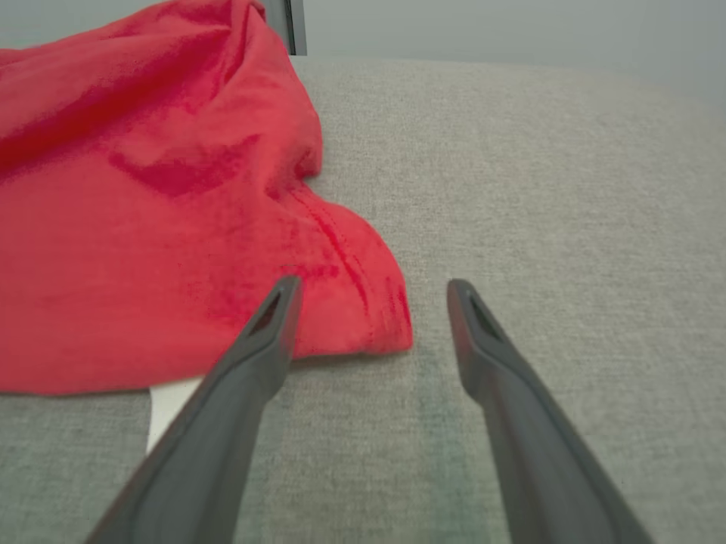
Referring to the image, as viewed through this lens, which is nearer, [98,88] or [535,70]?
[98,88]

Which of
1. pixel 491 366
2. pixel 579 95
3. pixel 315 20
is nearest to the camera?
pixel 491 366

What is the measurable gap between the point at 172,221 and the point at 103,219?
0.097 feet

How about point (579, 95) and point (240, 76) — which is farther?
point (579, 95)

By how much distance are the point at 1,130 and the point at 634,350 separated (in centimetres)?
27.6

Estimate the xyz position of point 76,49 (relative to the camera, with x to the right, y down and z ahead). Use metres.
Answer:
(-0.142, -0.110, 0.180)

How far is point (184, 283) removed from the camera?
13.4 centimetres

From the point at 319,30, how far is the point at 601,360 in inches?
23.05

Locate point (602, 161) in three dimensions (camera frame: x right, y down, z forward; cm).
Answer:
(13.5, -6.3, 20.0)

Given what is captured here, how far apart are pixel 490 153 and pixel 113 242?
18.4cm

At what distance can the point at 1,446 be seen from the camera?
0.11m

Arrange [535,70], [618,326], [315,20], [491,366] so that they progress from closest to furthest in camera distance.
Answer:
[491,366]
[618,326]
[535,70]
[315,20]

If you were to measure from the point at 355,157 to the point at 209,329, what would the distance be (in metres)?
0.11

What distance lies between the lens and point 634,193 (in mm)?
182

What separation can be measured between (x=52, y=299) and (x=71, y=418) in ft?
0.15

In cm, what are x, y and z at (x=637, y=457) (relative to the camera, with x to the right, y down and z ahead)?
(8.1, 5.5, 10.3)

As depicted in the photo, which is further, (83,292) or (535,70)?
(535,70)

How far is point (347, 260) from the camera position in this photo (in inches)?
5.19

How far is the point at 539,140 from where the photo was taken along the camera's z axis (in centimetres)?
21.2

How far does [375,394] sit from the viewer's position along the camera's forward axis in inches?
4.58

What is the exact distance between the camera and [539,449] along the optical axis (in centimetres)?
6.0

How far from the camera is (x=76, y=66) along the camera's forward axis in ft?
0.57

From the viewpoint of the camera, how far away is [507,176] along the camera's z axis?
18.7cm
